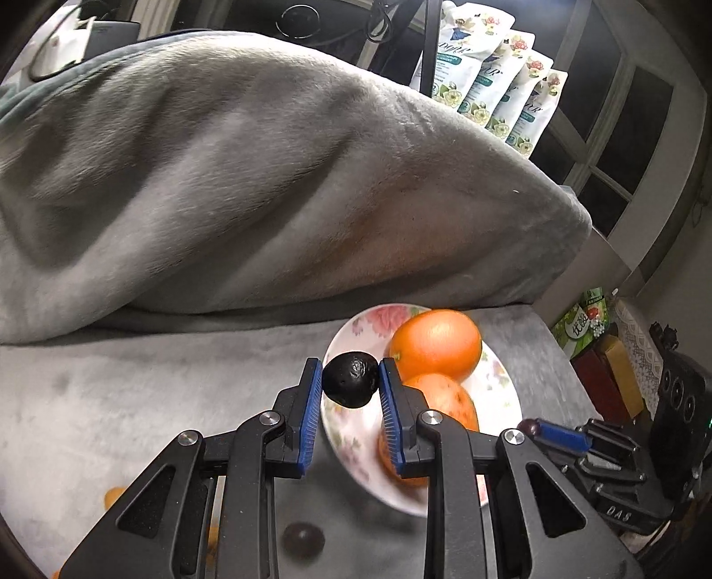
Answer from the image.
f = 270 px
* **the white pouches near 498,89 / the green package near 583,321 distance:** 0.625 meters
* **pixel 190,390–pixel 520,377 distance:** 0.333 meters
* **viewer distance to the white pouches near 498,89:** 0.276 meters
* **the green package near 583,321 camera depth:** 0.547 meters
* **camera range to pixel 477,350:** 0.190 meters
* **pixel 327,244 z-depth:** 0.168 meters
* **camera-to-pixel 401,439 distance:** 0.073 meters
